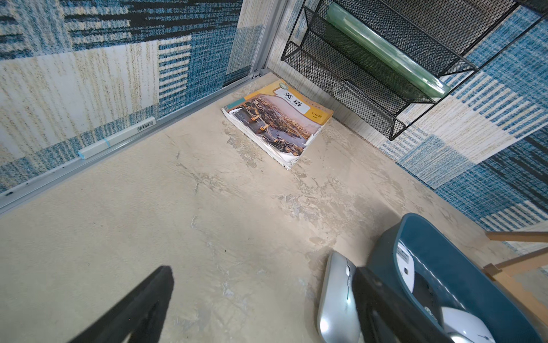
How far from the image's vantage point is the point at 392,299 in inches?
2.78

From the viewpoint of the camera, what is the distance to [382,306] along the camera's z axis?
0.075m

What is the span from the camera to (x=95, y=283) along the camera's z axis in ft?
0.605

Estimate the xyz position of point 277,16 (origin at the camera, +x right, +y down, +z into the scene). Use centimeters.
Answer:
(3.2, -37.2, 50.7)

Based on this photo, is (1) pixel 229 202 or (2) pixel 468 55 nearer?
(1) pixel 229 202

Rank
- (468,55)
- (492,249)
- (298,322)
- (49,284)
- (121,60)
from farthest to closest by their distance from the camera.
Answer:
1. (492,249)
2. (468,55)
3. (121,60)
4. (298,322)
5. (49,284)

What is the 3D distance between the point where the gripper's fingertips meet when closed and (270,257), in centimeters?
17.8

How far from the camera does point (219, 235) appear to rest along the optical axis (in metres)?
0.252

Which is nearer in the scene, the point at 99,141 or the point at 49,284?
the point at 49,284

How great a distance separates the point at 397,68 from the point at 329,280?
35.8 centimetres

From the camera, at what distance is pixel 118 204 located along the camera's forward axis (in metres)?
0.230

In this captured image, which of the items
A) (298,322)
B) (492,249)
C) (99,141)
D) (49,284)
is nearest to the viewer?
(49,284)

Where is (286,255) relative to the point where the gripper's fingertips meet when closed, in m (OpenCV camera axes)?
(0.030, 0.066, 0.175)

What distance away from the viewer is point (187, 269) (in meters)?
0.218

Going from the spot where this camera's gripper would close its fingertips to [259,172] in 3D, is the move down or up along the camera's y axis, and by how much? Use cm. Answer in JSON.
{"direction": "up", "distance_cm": 4.1}

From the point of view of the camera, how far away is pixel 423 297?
28.5 centimetres

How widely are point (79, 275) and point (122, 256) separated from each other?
1.37 inches

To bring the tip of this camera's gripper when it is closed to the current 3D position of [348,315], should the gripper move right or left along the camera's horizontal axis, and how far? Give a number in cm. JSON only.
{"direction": "right", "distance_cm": 10.0}

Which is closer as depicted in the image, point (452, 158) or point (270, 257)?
point (270, 257)

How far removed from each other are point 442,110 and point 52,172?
0.746m

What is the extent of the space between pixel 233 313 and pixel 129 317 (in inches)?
7.03

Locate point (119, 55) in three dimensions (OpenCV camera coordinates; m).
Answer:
(-0.197, -0.141, 0.260)

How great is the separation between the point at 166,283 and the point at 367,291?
9.1 centimetres

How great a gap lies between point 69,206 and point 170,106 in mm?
246

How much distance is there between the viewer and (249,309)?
21.8cm

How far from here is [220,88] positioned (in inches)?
20.47

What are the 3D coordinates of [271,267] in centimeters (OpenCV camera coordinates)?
(0.8, 12.5, 25.3)
